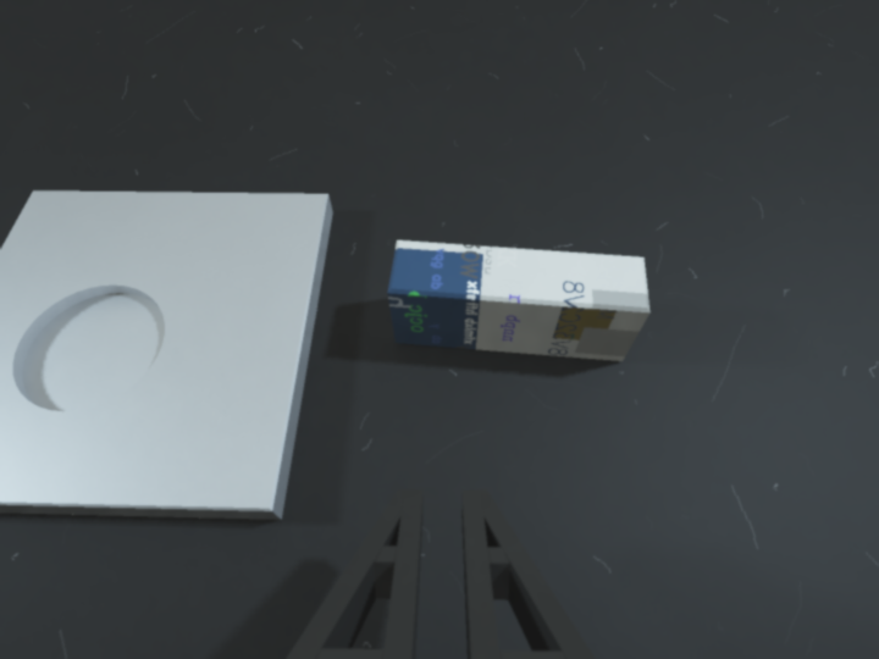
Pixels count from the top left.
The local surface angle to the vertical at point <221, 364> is 90 deg.
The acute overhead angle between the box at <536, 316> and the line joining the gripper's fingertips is 5 deg.
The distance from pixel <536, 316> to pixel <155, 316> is 10 cm.
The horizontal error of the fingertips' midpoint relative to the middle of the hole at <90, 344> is 10 cm.
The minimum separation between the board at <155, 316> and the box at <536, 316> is 2 cm.
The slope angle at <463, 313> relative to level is 90 deg.
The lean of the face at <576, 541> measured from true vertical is 90 deg.
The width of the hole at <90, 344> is 4 cm.
